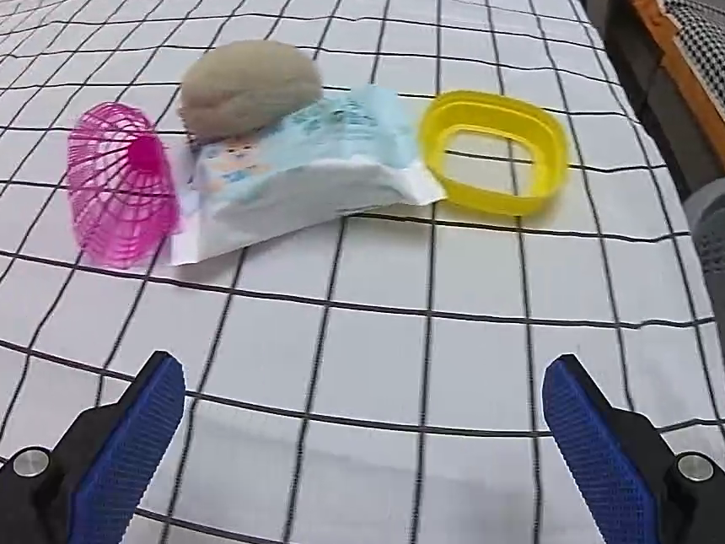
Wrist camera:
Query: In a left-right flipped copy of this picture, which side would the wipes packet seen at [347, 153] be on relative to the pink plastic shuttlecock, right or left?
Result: Left
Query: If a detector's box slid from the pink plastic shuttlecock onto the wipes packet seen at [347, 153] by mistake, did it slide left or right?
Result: Right
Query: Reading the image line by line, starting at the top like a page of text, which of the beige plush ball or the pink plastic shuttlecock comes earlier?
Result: The beige plush ball
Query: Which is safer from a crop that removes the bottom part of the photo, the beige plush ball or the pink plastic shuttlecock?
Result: The beige plush ball
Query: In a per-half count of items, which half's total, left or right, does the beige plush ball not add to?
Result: Right
